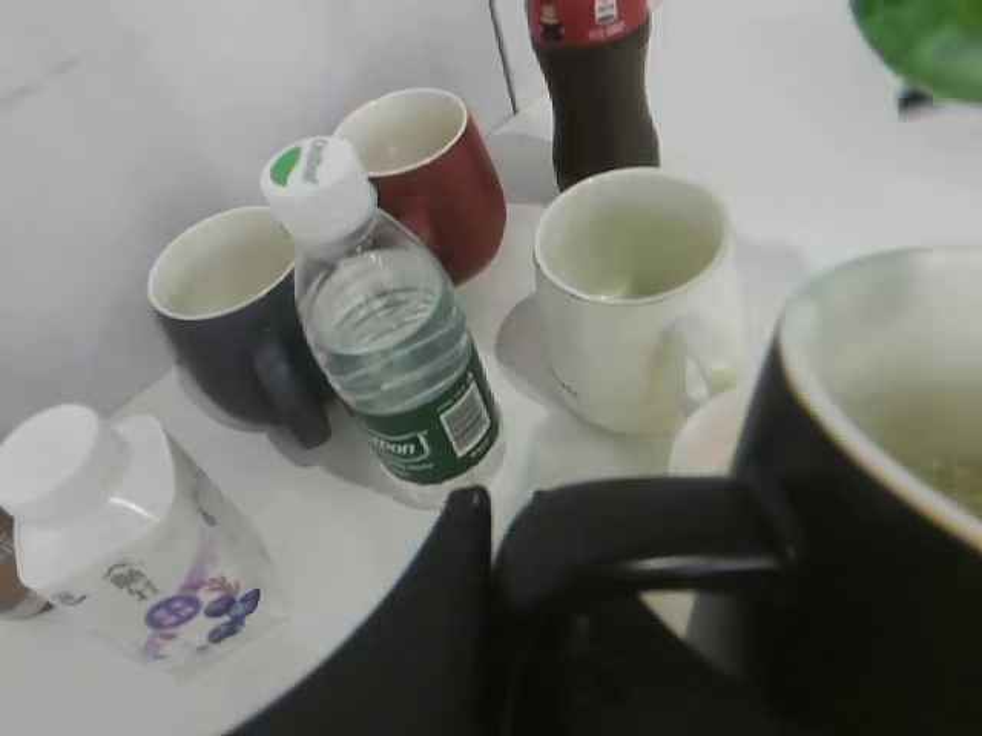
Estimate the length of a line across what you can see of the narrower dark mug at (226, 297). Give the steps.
Real size ≈ 10.8 cm
Opposite edges: (205, 220), (262, 425)
Size in the image = sqrt((262 - 205)^2 + (425 - 220)^2) = 213 px
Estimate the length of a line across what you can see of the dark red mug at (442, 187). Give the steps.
Real size ≈ 11.3 cm
Opposite edges: (386, 95), (489, 263)
Size in the image = sqrt((489 - 386)^2 + (263 - 95)^2) = 197 px
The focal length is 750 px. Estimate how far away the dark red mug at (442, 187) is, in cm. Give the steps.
Distance = focal length * real size / size in the image = 750 * 11.3 / 197 = 43.0 cm
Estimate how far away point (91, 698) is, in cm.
32.1
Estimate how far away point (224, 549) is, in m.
0.289
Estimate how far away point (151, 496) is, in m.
0.262
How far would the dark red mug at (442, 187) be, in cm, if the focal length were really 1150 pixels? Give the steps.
Distance = focal length * real size / size in the image = 1150 * 11.3 / 197 = 66.0 cm
